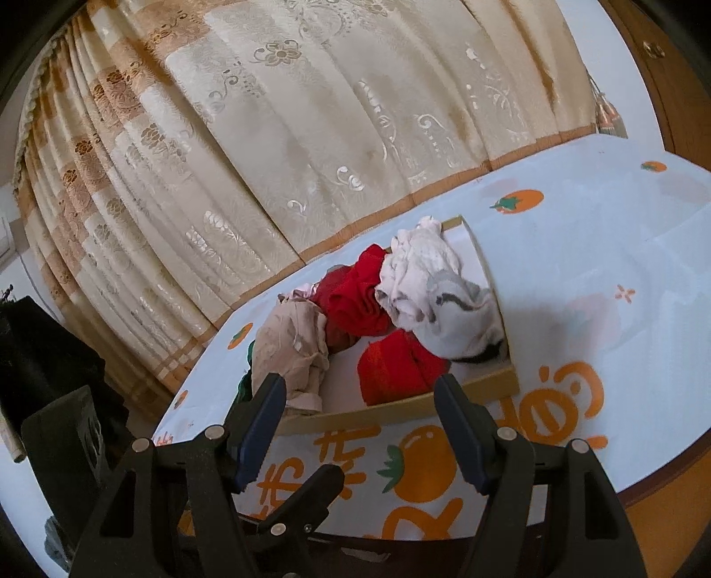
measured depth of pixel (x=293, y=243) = 67.0 centimetres
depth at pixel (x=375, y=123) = 46.2 centimetres
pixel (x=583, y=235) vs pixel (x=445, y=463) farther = pixel (x=583, y=235)
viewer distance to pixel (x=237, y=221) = 63.0 centimetres
